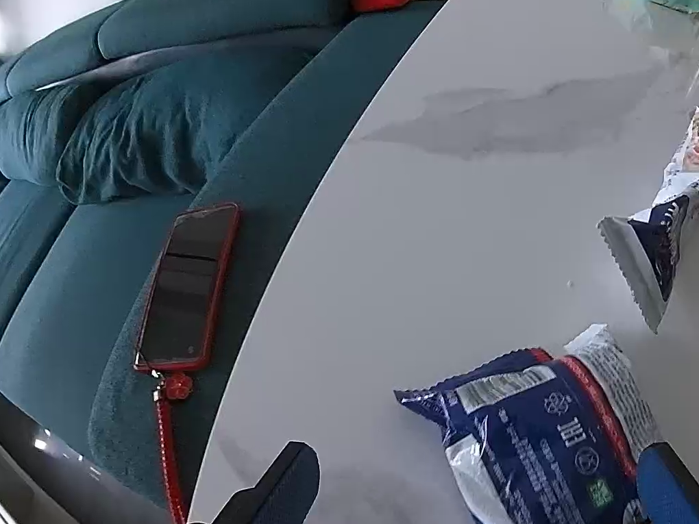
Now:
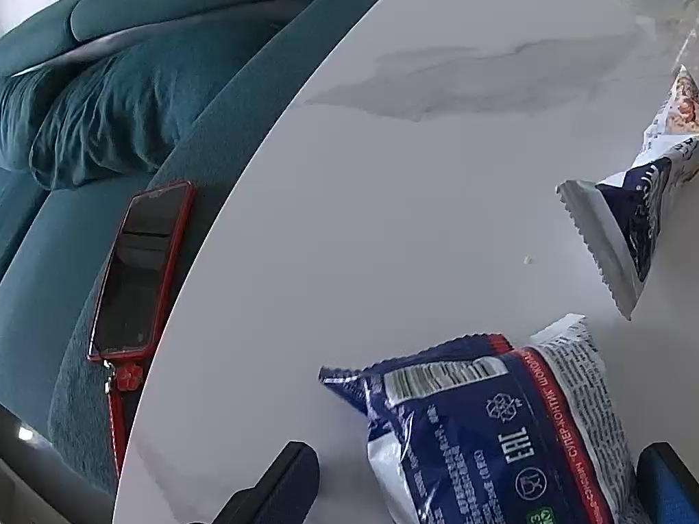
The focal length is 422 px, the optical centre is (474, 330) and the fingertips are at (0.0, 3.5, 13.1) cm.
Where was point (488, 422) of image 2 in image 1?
[548, 416]
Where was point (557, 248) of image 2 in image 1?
[591, 274]
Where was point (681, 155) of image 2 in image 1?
[697, 192]
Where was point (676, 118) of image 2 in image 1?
[692, 157]
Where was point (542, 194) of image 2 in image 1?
[577, 227]
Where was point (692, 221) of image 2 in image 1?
out of view
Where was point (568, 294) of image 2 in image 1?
[596, 308]
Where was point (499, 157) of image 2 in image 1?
[539, 194]
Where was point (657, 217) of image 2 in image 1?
[677, 246]
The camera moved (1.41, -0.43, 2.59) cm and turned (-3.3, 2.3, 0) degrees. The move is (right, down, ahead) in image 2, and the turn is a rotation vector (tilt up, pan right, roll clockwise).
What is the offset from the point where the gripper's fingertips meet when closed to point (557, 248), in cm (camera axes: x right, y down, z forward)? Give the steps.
Match in image 1: (591, 274)
Lens distortion: too large to triangulate
Depth ≈ 15.8 cm
Right of the camera ≈ 3.2 cm
Down from the camera ≈ -3.2 cm
From the fingertips = (right, down, depth) − fingertips = (3.2, -3.2, 15.8) − (0.0, 3.5, 13.1) = (3.2, -6.7, 2.7) cm
Between the fingers? no
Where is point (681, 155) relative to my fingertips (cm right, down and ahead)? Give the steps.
Match in image 1: (697, 192)
Lens distortion: too large to triangulate
Depth ≈ 14.4 cm
Right of the camera ≈ 8.3 cm
Down from the camera ≈ -7.0 cm
From the fingertips = (right, down, depth) − fingertips = (8.3, -7.0, 14.4) − (0.0, 3.5, 13.1) = (8.3, -10.5, 1.3) cm
Between the fingers? no
